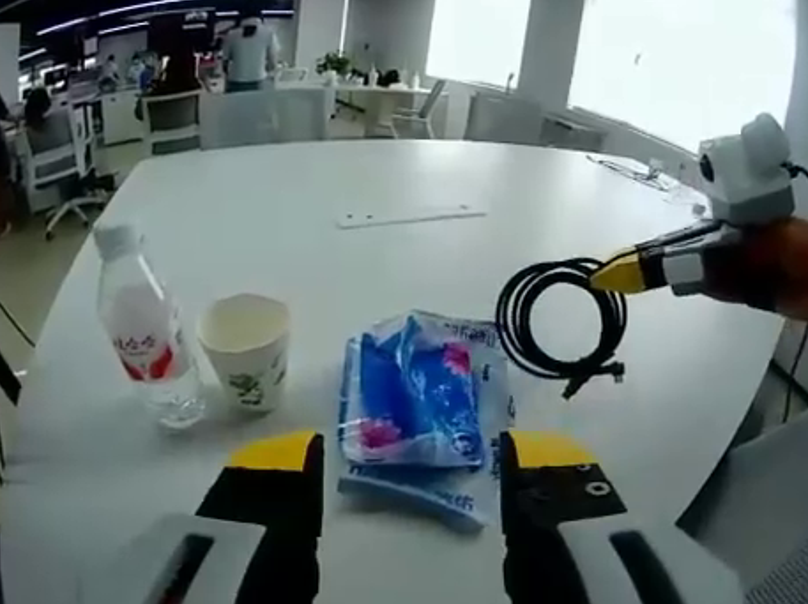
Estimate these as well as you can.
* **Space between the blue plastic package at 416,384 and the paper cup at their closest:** 5.1 centimetres
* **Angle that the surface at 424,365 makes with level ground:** 23 degrees
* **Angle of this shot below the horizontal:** 36 degrees
